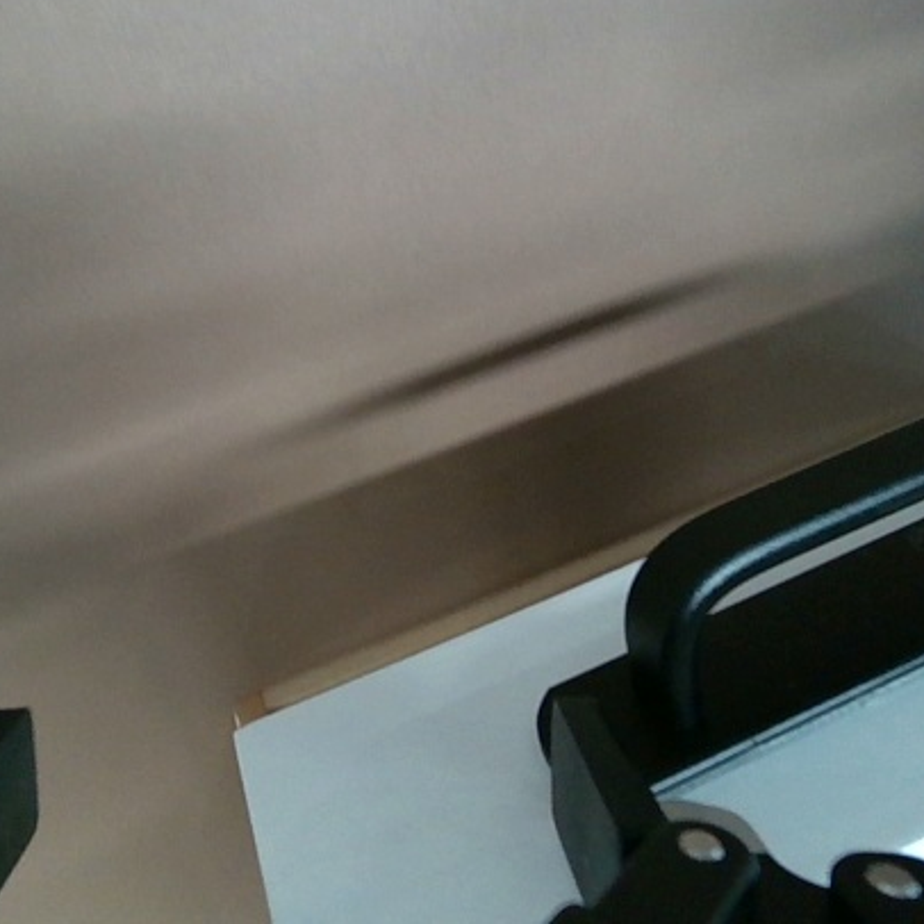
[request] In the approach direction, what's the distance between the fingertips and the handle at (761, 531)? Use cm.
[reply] 1.0 cm
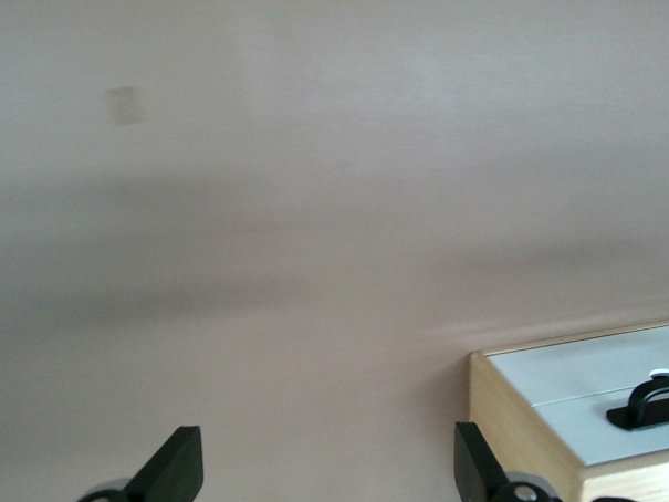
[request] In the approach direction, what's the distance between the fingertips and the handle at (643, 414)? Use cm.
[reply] 21.6 cm
